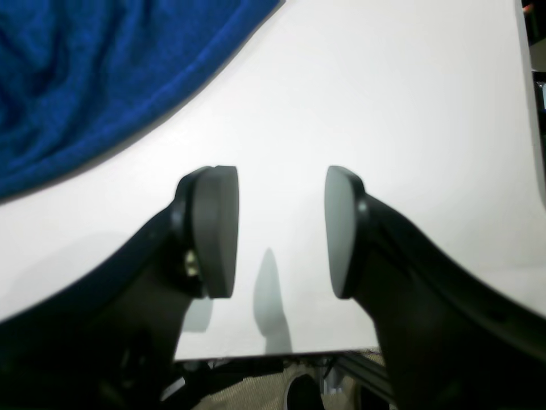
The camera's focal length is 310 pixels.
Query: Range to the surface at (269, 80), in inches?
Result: Around 8.2 in.
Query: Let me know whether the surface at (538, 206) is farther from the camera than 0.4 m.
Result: No.
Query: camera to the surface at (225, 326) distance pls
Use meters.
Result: Around 0.185 m.
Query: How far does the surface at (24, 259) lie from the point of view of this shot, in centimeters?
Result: Around 15.9 cm.
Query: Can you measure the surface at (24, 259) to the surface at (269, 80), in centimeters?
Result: Around 16.8 cm.
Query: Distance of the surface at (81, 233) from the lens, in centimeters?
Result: Around 16.8 cm.
